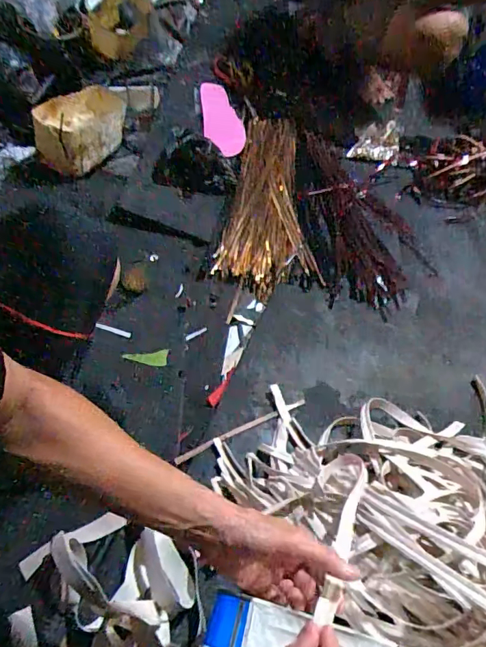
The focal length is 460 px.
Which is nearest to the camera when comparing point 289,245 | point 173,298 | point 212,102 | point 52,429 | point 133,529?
point 52,429

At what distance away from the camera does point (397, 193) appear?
41.96 inches

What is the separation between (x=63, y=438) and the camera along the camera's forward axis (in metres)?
0.403

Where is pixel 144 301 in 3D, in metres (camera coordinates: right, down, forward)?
(-0.184, -0.042, 0.867)

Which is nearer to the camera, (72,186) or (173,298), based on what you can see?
(173,298)

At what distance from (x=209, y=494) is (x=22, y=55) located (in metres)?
1.221

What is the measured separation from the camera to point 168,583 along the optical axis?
0.593 metres

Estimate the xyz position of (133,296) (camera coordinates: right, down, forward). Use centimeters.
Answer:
(-20.4, -5.1, 86.7)

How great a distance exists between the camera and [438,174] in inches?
42.37

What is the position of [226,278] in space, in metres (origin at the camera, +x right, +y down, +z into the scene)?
(-0.032, -0.089, 0.916)

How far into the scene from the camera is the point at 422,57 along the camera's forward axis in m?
1.061

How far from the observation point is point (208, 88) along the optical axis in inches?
49.47

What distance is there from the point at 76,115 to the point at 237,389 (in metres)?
0.662

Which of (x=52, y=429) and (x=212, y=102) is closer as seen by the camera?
(x=52, y=429)

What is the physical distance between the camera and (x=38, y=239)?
3.010 feet

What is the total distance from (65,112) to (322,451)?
2.725 ft

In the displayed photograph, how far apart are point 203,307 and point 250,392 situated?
196 millimetres

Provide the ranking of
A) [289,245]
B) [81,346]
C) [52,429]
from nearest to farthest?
1. [52,429]
2. [81,346]
3. [289,245]

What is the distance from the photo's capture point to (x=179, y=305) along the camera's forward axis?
87.1 cm

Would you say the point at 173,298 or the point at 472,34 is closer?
the point at 173,298

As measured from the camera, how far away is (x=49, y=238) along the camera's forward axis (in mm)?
929

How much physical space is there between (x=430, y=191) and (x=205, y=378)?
69.9 cm

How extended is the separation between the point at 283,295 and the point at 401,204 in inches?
15.21
